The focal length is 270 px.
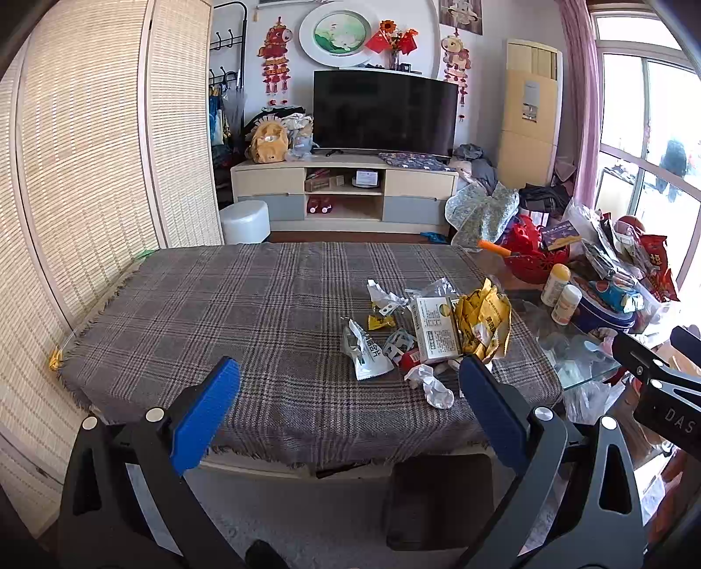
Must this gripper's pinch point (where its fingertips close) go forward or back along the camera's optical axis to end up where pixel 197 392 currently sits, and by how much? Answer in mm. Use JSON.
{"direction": "back", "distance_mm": 50}

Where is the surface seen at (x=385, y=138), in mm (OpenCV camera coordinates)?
(262, -1079, 1810)

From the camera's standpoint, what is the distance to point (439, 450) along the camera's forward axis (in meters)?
0.389

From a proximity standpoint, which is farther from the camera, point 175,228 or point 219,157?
point 219,157

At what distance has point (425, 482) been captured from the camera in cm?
36.0

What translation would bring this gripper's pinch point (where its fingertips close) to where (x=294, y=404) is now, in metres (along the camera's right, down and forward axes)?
(-0.076, 0.132, 0.207)

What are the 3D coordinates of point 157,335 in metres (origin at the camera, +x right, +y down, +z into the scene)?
(-0.373, 0.103, 0.415)

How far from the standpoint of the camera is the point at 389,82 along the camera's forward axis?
156.7 cm

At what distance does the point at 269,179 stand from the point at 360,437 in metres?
1.611

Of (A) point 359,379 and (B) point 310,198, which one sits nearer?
(A) point 359,379

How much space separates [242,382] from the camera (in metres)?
0.359

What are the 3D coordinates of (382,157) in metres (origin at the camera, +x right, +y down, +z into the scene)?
(0.221, -0.879, 1.748)

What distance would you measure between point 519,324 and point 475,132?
2.059 metres

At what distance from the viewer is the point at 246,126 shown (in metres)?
1.657

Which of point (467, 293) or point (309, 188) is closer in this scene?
point (467, 293)

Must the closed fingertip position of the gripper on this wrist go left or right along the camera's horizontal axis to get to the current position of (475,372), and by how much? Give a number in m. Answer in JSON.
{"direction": "right", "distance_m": 0.050}

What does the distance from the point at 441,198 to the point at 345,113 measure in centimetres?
93.5

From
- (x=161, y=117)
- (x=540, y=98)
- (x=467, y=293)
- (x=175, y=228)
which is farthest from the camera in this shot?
(x=540, y=98)

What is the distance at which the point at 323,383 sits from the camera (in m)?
0.371

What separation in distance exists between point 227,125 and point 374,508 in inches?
92.59

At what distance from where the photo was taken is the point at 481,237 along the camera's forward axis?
1.532m

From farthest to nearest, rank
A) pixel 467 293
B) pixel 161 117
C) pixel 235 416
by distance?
pixel 161 117, pixel 467 293, pixel 235 416

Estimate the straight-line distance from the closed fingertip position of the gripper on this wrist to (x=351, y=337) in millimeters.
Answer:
269

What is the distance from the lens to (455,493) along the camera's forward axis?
33.6cm

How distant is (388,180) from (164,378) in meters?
1.585

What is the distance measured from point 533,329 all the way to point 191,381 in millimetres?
652

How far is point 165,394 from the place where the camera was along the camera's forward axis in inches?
12.49
